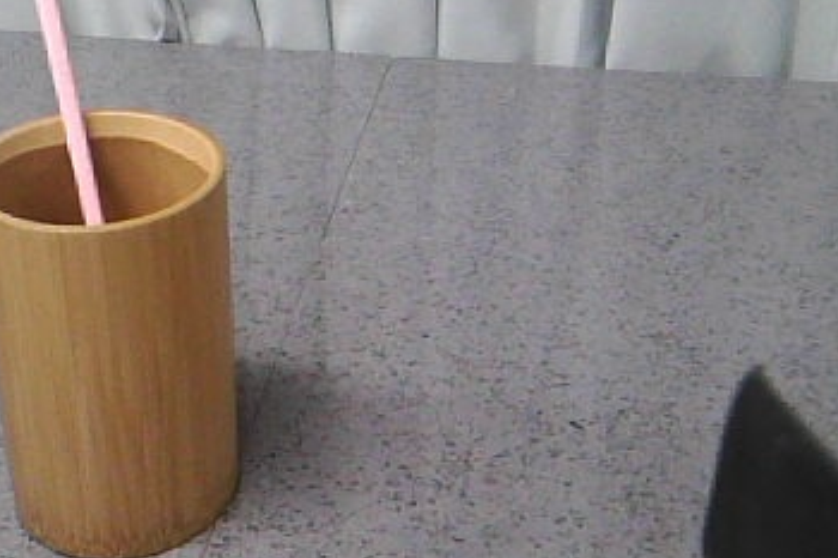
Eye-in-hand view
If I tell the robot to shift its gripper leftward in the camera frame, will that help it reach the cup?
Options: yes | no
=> yes
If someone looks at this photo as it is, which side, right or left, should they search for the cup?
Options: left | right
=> left
